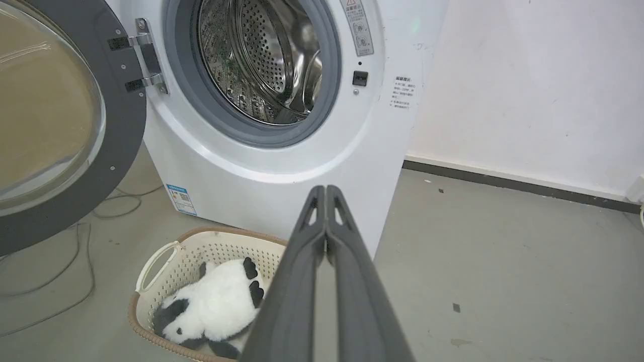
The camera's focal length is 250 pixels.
The camera is separated from the surface at (513,114) by 78.1 cm.
For the surface at (80,270) versus the surface at (349,117), closer to the camera is the surface at (349,117).
From the lens, the surface at (543,104) is about 74.2 cm away.
